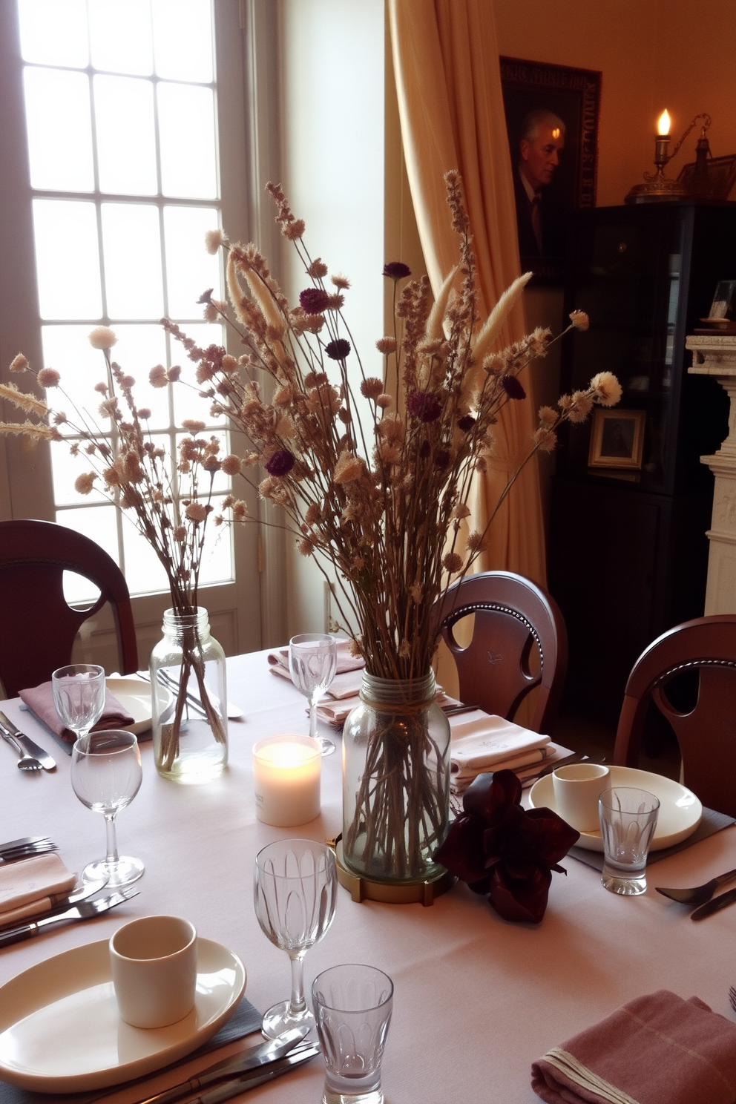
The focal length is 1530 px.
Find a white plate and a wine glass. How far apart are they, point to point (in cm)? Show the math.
White plate: at (656, 784), depth ≈ 153.6 cm
Wine glass: at (294, 914), depth ≈ 114.9 cm
Difference across the image ≈ 34.7 cm
Depth difference = 153.6 - 114.9 = 38.7 cm
Straight-line distance = √(difference across the image² + depth difference²) = √(34.7² + 38.7²) = 52.0 cm
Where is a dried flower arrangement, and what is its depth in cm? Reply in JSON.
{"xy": [374, 465], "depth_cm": 130.8}
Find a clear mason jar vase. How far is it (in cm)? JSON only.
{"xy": [395, 782], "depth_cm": 131.3}
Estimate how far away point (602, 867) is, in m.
1.395
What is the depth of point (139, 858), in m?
1.418
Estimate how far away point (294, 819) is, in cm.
148.1
